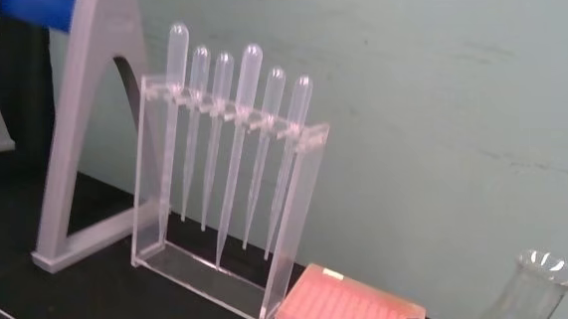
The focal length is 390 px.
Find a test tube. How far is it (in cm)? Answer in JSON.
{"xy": [301, 92], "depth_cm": 29.0}
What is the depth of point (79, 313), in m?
0.337
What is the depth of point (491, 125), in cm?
60.6
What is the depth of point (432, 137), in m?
0.644
